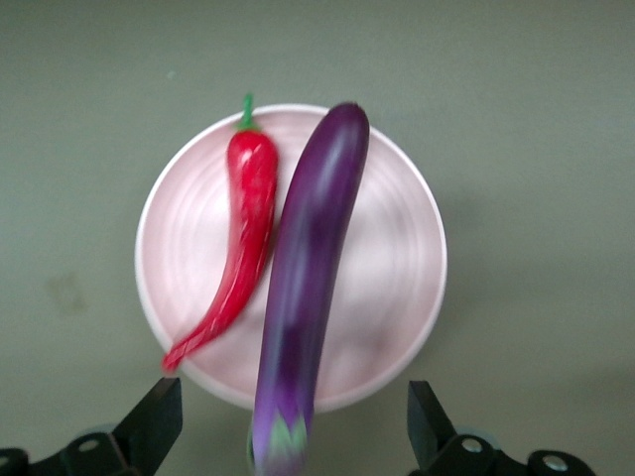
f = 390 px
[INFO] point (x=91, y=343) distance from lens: 28 centimeters
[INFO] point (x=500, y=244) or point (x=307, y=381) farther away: point (x=500, y=244)
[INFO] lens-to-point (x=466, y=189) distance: 26 centimeters
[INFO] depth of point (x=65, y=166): 26 centimeters
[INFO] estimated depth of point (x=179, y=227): 25 centimeters
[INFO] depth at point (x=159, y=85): 25 centimeters
